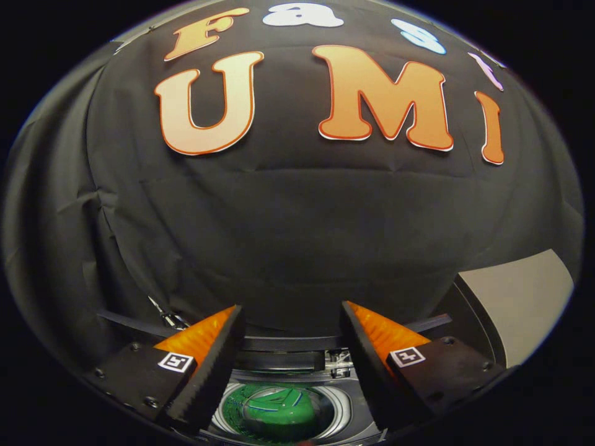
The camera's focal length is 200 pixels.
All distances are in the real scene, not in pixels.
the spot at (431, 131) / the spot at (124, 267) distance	103 centimetres.
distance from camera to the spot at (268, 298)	63 centimetres.
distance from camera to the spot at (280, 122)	39 centimetres.
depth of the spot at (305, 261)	55 centimetres.
